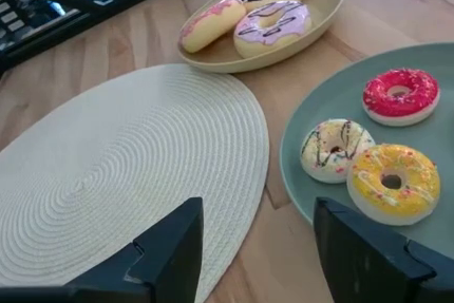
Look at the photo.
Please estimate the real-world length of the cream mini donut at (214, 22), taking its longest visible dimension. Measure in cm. Approximately 8 cm
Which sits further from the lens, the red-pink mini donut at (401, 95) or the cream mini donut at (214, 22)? The cream mini donut
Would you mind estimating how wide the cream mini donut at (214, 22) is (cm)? Approximately 3 cm
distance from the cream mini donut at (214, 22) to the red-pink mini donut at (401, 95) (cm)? Approximately 21 cm
